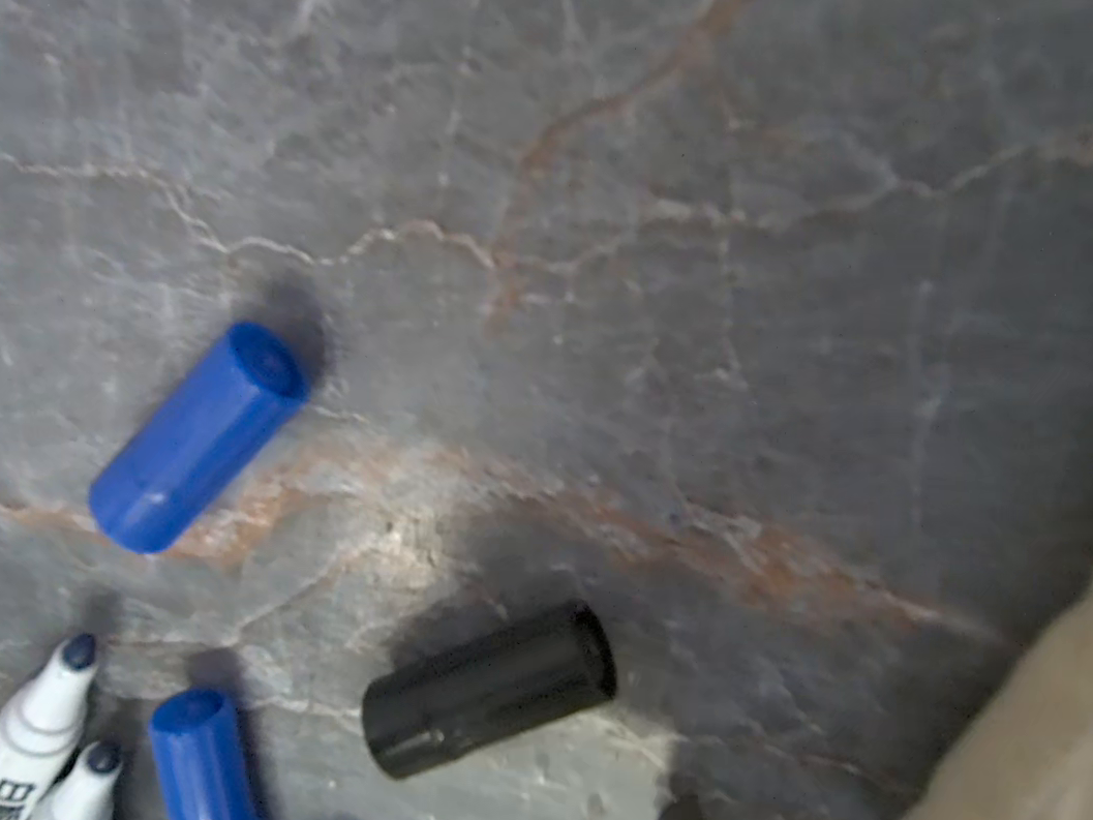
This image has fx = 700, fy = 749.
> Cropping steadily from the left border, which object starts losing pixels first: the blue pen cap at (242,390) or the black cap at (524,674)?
The blue pen cap.
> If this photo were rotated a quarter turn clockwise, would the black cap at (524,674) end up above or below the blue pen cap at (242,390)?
Below.
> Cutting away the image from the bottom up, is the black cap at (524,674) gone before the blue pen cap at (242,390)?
Yes.
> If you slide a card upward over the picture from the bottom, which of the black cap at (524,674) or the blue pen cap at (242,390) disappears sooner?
The black cap.
